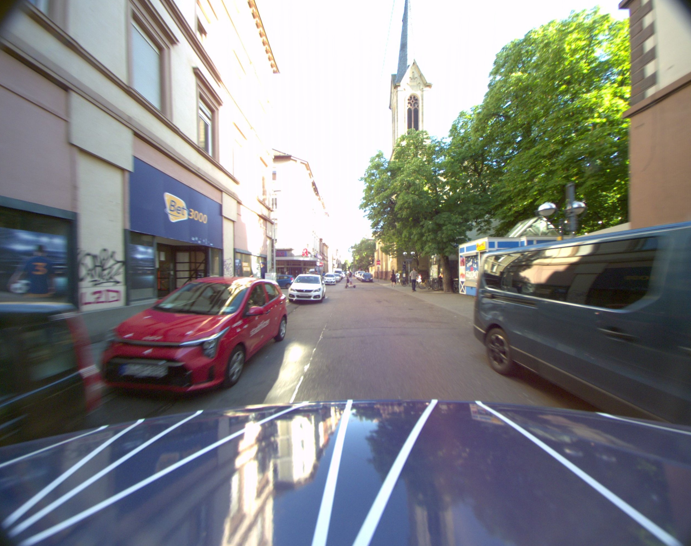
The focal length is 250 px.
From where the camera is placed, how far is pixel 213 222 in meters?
9.90

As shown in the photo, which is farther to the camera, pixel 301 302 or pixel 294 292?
pixel 301 302

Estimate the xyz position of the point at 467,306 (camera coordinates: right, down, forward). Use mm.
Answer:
(5653, 1575, 11445)

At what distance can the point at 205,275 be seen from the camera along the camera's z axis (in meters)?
9.57

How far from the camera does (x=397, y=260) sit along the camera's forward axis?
34.2m

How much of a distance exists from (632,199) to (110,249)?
11.8 meters

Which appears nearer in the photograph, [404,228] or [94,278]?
[94,278]

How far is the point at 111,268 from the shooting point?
5.74m

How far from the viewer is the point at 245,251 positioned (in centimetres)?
1299

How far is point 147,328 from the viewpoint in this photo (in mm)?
3465

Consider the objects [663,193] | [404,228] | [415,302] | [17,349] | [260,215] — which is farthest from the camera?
[404,228]

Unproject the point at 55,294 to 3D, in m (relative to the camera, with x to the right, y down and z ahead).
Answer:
(-5.27, 0.39, 4.65)

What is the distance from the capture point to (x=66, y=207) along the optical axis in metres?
4.79

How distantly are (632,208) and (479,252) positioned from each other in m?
7.19

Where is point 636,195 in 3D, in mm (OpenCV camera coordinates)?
(6499, -1729, 5456)

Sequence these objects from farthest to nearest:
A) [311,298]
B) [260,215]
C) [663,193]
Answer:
[260,215]
[311,298]
[663,193]

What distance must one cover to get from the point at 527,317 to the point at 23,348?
4380mm

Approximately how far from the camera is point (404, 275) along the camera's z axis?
29.9 metres

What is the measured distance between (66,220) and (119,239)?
111 cm

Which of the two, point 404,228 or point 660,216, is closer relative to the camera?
point 660,216

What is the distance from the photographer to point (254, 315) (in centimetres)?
465

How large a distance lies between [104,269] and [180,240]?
8.35 ft

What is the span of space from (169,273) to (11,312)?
7.09m
